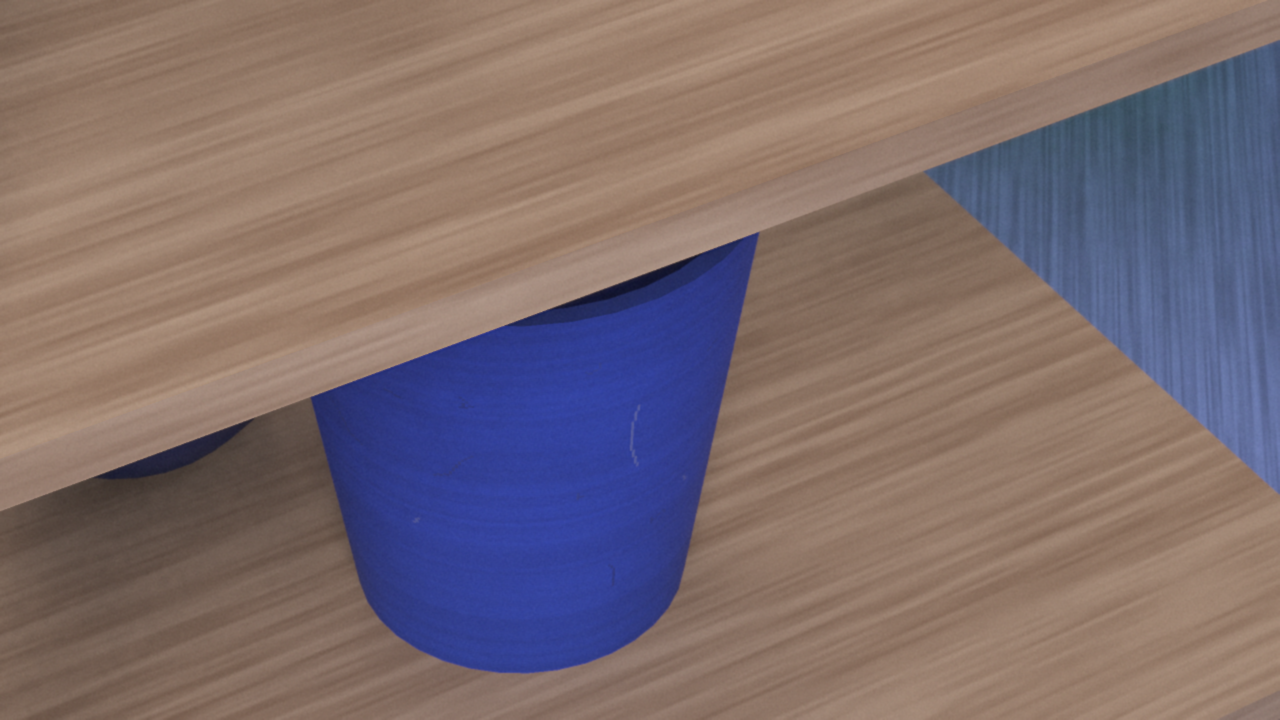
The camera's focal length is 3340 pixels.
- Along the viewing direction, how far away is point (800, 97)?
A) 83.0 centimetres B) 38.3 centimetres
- B)
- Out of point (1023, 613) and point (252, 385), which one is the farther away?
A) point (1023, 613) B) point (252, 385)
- A)
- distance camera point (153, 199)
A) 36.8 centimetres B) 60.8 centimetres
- A)
